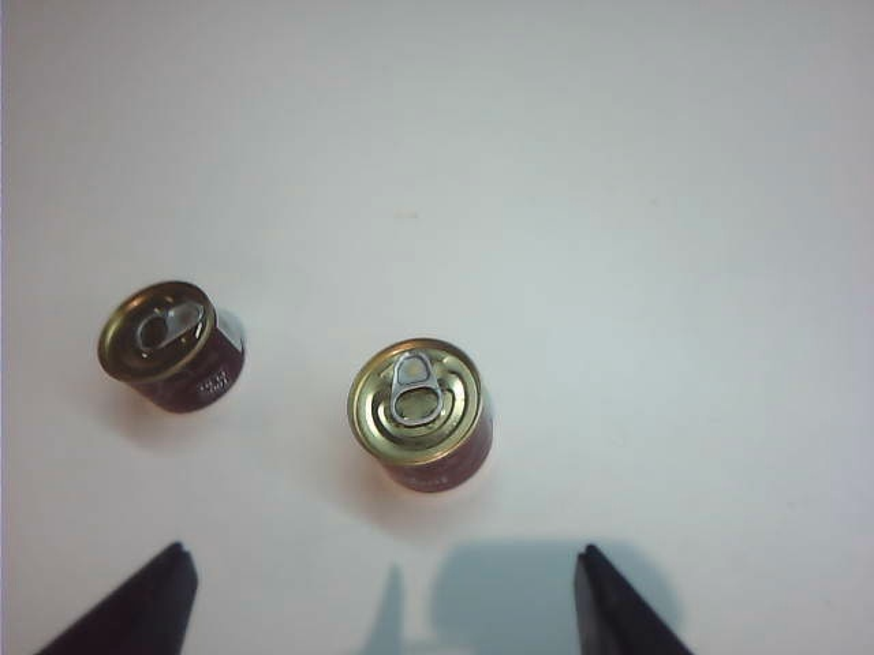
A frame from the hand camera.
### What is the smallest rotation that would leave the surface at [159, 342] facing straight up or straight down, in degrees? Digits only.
1

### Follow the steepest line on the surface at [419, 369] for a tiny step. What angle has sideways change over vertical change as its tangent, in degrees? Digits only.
88

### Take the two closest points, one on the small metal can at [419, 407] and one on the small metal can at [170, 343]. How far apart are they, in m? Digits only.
0.08

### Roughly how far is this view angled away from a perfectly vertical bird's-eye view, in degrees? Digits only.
34

